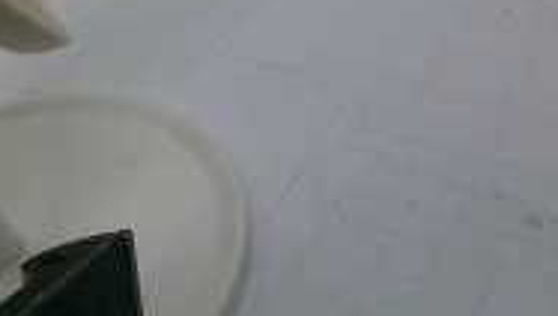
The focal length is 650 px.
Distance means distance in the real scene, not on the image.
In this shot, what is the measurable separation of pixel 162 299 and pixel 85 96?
14.5 cm

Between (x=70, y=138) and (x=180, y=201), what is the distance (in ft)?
0.251

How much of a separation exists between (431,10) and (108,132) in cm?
20.3

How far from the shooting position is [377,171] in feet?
1.014

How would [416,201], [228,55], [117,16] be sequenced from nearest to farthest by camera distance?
1. [416,201]
2. [228,55]
3. [117,16]

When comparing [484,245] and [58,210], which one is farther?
[58,210]

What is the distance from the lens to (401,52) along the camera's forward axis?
1.227 feet

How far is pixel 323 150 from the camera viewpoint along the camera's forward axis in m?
0.325

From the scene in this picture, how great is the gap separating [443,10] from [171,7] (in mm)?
172

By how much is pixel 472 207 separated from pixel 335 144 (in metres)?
0.078

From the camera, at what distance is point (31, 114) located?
0.360 m

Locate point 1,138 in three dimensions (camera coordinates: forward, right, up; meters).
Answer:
(0.349, -0.134, 0.008)

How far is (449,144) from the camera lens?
0.314 meters

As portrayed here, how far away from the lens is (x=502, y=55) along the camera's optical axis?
0.360m

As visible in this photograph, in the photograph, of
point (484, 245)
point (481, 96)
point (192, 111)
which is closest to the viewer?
point (484, 245)

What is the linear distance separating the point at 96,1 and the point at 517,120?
0.934ft

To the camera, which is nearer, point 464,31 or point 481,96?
point 481,96

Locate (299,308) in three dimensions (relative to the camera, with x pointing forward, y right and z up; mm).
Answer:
(260, 9, -61)

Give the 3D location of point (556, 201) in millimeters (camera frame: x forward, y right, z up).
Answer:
(278, 126, -19)

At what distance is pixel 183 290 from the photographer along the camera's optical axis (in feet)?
0.864

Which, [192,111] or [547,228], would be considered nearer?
[547,228]

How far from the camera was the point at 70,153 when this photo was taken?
33.4cm

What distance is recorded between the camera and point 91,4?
456mm
